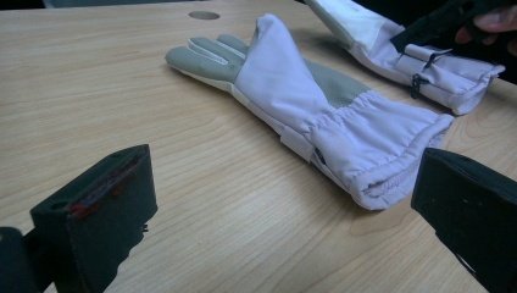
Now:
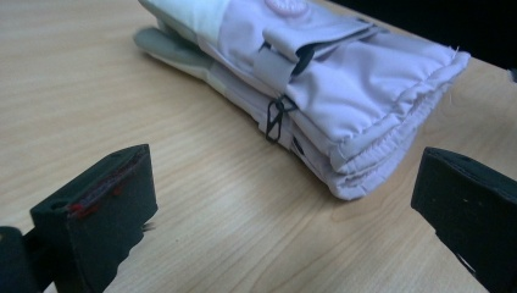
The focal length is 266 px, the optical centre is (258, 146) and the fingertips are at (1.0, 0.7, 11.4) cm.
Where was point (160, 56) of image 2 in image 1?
[188, 72]
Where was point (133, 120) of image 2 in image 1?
[162, 129]
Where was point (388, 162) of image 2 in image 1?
[408, 179]
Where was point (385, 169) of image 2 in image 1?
[406, 185]
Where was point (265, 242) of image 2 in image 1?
[283, 251]
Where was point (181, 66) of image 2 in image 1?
[207, 80]
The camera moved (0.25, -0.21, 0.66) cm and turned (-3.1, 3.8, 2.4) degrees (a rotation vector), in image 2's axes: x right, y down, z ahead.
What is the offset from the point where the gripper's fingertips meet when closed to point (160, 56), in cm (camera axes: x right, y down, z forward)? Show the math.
Match in image 1: (188, 72)
Lens distortion: small
With the camera's turn undone = (188, 72) rotated by (3.1, -3.8, -2.4) degrees = (164, 58)
Parallax in x = 164 - 160 = 4 px, too small to triangulate
Depth ~ 22.8 cm
Right of the camera = (x - centre x) * depth / focal length = (160 - 258) * 22.8 / 266 = -8.4 cm
Down from the camera = (y - centre y) * depth / focal length = (56 - 146) * 22.8 / 266 = -7.7 cm
Offset = (right, down, depth) - fingertips = (-8.4, -7.7, 22.8) - (1.0, 0.7, 11.4) = (-9.4, -8.4, 11.4) cm
If I closed now, would that point be between the fingertips? no
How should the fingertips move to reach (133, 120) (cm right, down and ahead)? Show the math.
Match in image 1: (162, 129)
Lens distortion: small
With the camera's turn undone = (162, 129) rotated by (3.1, -3.8, -2.4) degrees = (140, 118)
Parallax in x = 140 - 133 = 7 px, too small to triangulate
Depth ~ 18.4 cm
Right of the camera = (x - centre x) * depth / focal length = (133 - 258) * 18.4 / 266 = -8.6 cm
Down from the camera = (y - centre y) * depth / focal length = (120 - 146) * 18.4 / 266 = -1.8 cm
Offset = (right, down, depth) - fingertips = (-8.6, -1.8, 18.4) - (1.0, 0.7, 11.4) = (-9.6, -2.5, 7.0) cm
If I closed now, would that point be between the fingertips? no
